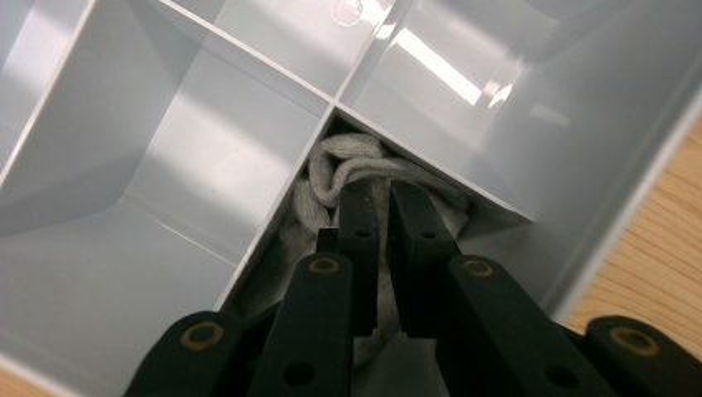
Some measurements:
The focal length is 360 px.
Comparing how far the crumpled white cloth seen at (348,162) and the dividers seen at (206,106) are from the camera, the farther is the dividers.
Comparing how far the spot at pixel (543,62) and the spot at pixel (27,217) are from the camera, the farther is the spot at pixel (543,62).
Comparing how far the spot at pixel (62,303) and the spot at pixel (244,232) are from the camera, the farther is the spot at pixel (244,232).
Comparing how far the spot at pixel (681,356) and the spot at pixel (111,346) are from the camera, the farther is the spot at pixel (111,346).
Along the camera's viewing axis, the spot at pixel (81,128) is 0.102 metres out.
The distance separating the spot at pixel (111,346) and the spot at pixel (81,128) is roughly 0.062 metres.
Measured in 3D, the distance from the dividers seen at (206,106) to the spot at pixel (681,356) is 0.147 metres.
